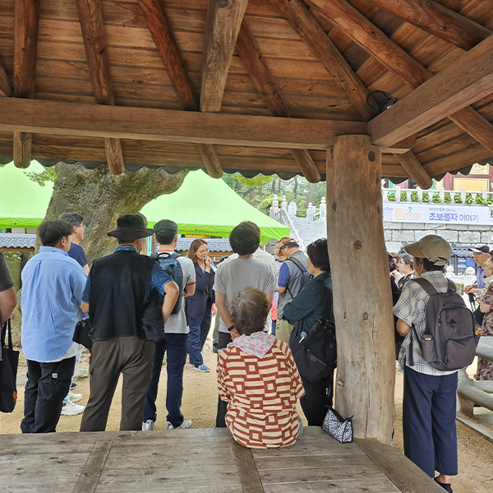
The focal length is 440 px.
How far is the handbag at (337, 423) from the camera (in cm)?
284.2
